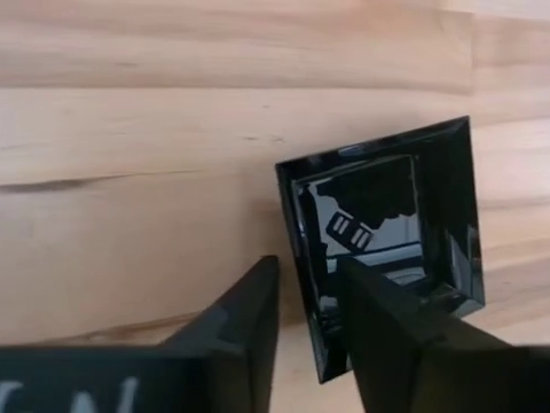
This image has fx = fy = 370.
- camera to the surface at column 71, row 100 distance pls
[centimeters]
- approx. 8.6 centimeters
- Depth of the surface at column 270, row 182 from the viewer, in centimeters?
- approx. 10.7 centimeters
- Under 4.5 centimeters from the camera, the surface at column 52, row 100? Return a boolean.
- false
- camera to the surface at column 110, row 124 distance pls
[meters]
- approx. 0.090 meters
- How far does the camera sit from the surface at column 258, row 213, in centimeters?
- approx. 10.6 centimeters
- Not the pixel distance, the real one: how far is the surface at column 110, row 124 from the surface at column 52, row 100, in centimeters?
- approx. 1.3 centimeters
